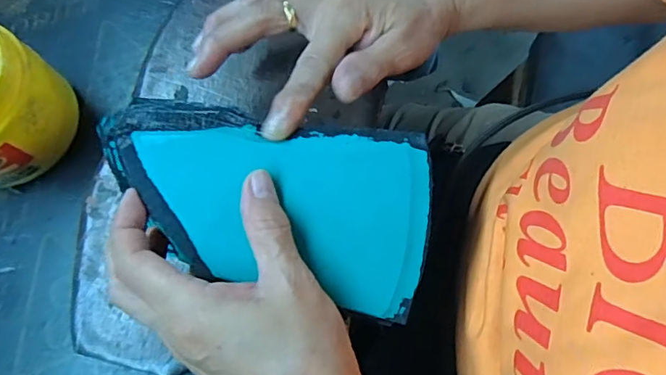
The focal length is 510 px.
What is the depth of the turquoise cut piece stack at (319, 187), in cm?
26.7
